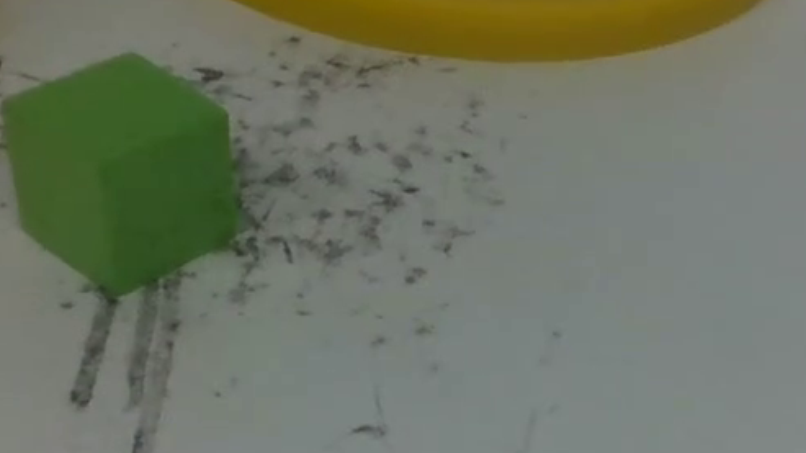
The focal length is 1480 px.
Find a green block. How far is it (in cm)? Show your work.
Position in the image: (120, 136)
Edge pixels: (19, 212), (229, 134)
Apparent span = sqrt((229 - 19)^2 + (212 - 134)^2) = 224 px
Real span ≈ 5.1 cm
Distance from the camera = focal length * real span / apparent span = 1480 * 5.1 / 224 = 33.7 cm
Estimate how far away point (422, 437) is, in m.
0.31
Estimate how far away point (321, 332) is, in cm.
32.6
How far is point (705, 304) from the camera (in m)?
0.35
